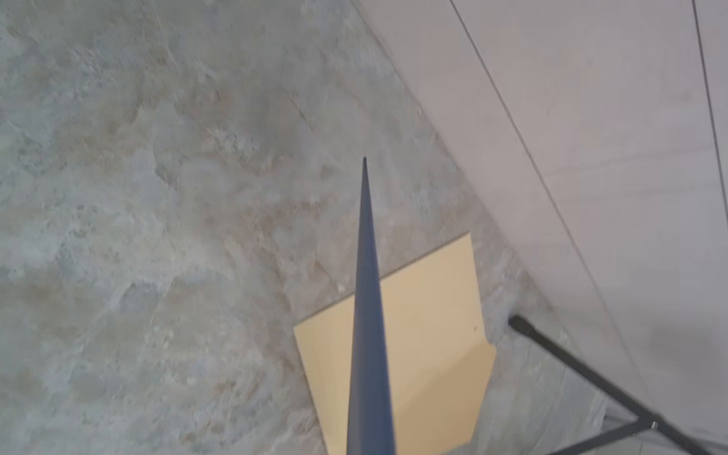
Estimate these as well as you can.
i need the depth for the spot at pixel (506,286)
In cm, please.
46.5 cm
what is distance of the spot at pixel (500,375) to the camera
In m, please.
0.455 m
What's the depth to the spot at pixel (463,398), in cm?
40.4 cm
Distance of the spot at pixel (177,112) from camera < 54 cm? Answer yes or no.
Yes
